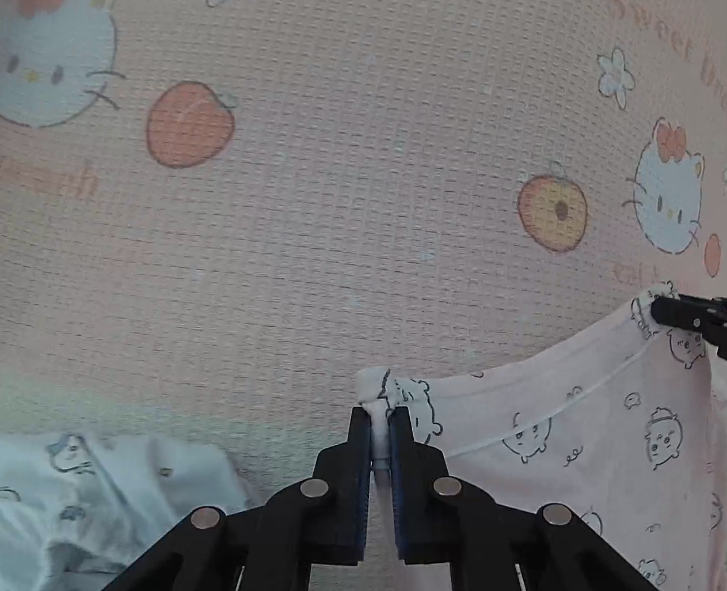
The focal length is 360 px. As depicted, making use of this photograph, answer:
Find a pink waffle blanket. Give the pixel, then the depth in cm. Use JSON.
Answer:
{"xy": [327, 203], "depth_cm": 19.2}

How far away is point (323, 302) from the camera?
0.19 meters

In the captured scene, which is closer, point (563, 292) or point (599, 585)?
point (599, 585)

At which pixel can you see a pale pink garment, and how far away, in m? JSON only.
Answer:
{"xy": [586, 462], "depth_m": 0.159}

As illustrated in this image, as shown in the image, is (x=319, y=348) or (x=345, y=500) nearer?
(x=345, y=500)

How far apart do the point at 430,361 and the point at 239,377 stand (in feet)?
0.33

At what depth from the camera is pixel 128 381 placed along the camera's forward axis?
15.5cm

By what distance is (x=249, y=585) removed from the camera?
0.05m

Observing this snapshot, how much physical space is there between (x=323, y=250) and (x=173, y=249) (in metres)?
0.08

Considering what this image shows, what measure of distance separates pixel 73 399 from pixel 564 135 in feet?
1.16

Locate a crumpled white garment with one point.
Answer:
[68, 508]

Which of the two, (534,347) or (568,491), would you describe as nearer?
(568,491)

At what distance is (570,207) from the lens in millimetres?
225

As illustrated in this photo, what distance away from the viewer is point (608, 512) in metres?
0.15

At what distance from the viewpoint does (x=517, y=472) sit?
147mm

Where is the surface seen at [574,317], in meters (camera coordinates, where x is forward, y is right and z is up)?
(0.221, 0.148, -0.012)

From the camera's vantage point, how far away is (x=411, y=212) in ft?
0.67

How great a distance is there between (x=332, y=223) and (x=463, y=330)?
0.10m

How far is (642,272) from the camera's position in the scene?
0.25m

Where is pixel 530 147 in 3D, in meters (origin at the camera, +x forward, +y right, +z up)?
(0.210, 0.111, 0.103)
